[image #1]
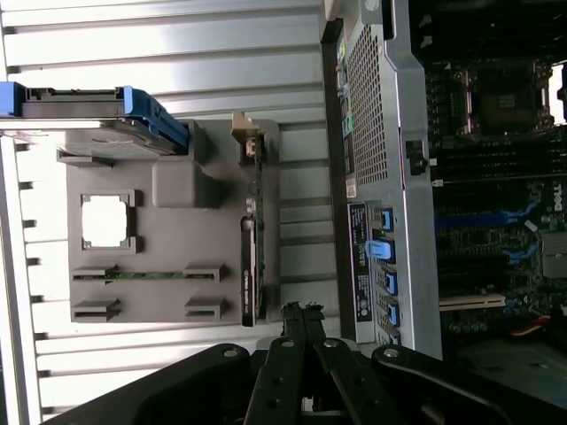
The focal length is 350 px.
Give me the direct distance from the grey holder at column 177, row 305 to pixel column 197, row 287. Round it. 3 cm
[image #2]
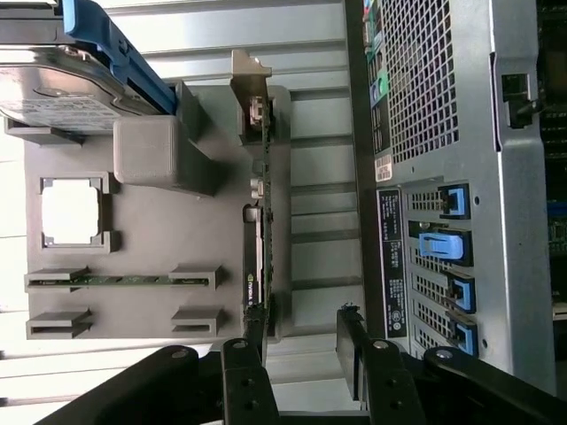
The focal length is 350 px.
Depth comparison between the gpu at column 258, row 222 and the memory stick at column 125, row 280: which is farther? the memory stick
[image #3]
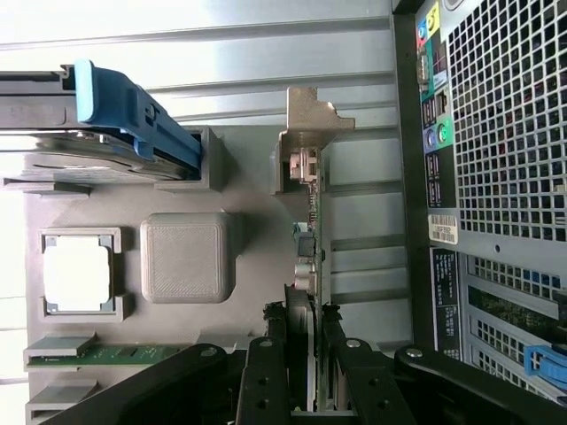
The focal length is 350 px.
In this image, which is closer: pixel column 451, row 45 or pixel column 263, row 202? pixel column 451, row 45
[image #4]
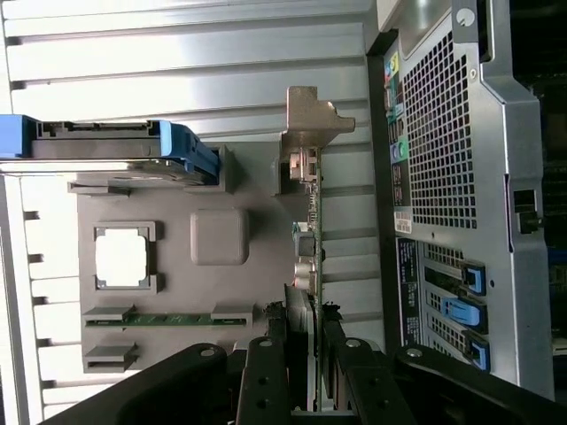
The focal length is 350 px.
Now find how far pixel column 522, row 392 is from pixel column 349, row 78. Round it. 29 cm
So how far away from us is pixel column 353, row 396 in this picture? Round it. 8 cm
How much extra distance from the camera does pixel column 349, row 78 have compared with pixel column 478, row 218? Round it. 14 cm
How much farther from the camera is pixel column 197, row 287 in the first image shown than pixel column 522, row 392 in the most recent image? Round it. 28 cm
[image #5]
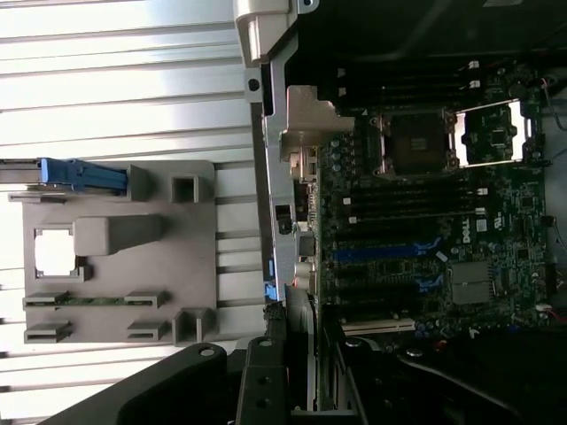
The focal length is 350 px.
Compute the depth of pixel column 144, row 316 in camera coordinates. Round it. 40 cm
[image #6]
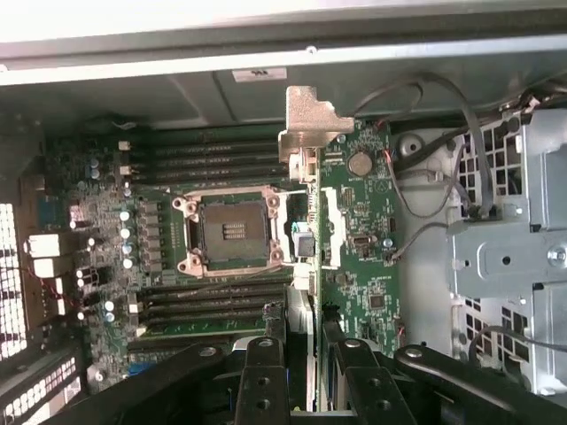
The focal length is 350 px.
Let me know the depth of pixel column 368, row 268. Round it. 31 cm
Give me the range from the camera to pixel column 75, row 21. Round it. 15 cm
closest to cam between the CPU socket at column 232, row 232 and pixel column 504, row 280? pixel column 504, row 280
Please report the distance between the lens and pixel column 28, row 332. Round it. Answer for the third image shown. 25 cm
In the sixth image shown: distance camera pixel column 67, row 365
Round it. 28 cm
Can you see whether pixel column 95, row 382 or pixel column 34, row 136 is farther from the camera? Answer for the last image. pixel column 95, row 382
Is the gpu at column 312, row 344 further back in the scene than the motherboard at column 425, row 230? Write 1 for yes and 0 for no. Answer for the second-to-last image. 0
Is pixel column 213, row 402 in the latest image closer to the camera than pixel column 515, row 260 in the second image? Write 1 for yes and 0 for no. 1
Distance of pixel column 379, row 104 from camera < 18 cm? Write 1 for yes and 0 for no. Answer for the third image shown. 0
